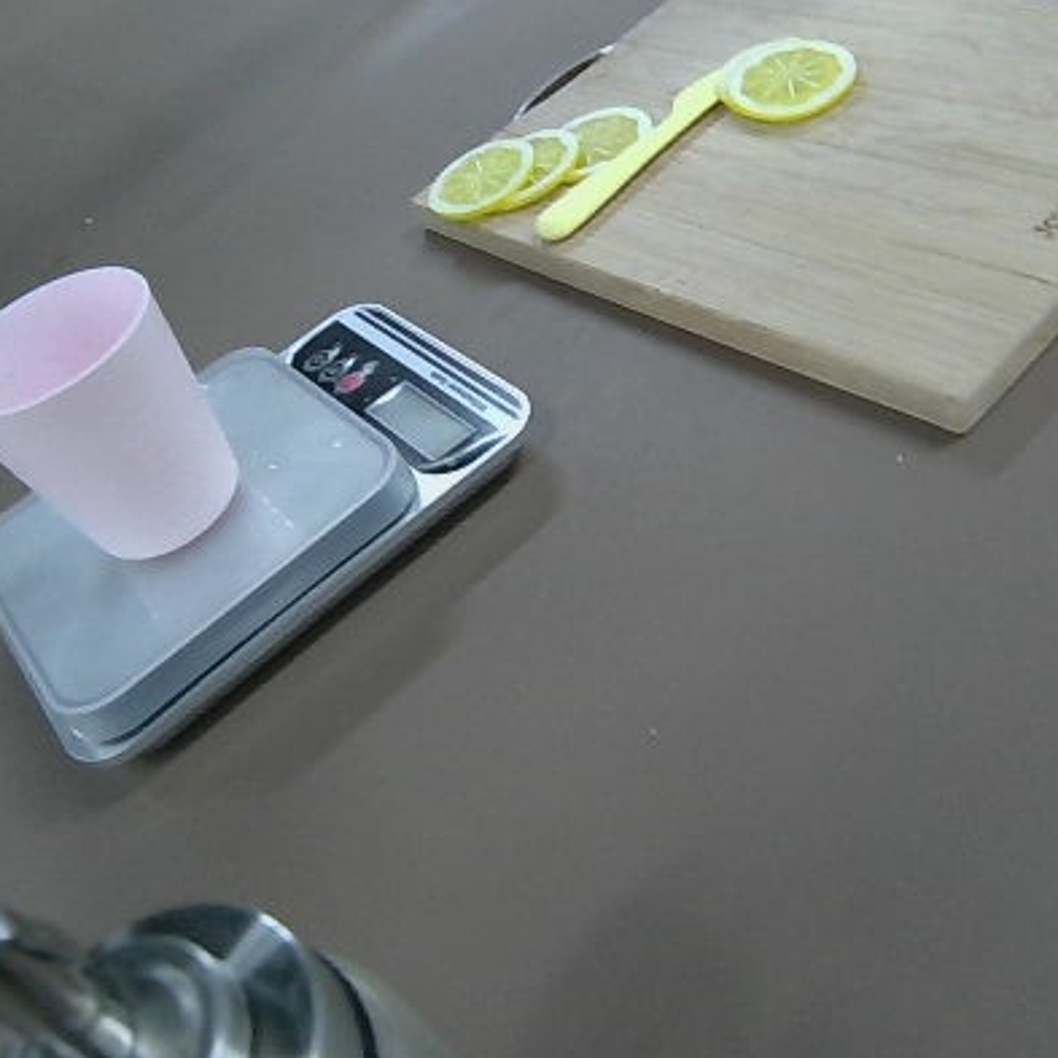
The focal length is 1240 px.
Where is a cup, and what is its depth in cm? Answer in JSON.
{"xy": [65, 394], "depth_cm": 38.4}
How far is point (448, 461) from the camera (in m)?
0.46
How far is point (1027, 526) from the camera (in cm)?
38.5
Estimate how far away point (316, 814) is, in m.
0.39
